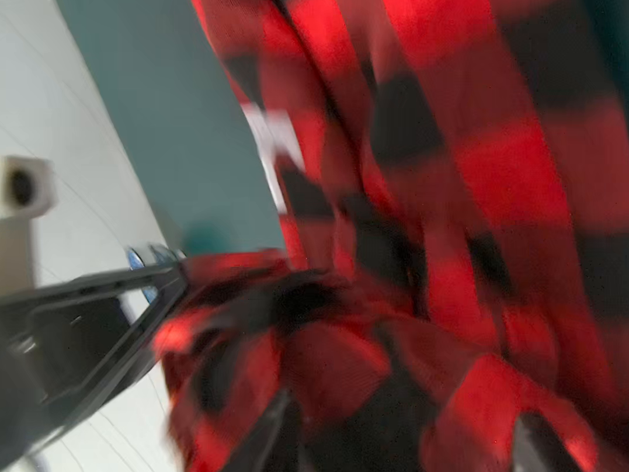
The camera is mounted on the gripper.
Prompt: Depth comparison between the point at (70,159) and the point at (603,192): which is farther?
Response: The point at (70,159)

Prompt: How far is the point at (412,222) to the point at (70,159)?
Response: 63.3 cm

Prompt: What's the camera depth reading for the point at (576,249)?
Response: 13.7 cm

Prompt: Does the point at (13,131) sit beyond the 40 cm mark from the camera? Return a boolean.
Response: True

